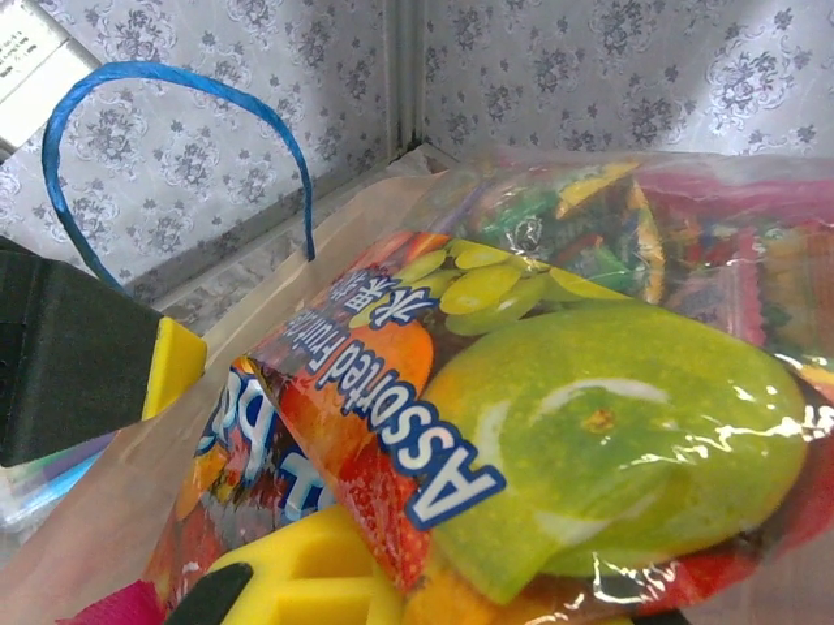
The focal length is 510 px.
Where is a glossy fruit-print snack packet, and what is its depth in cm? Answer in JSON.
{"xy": [545, 445], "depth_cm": 6.2}
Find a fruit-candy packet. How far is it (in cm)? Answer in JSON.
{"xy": [250, 482], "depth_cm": 11.9}
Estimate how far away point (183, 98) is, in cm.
48.4
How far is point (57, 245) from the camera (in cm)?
48.1
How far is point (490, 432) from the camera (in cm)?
6.6
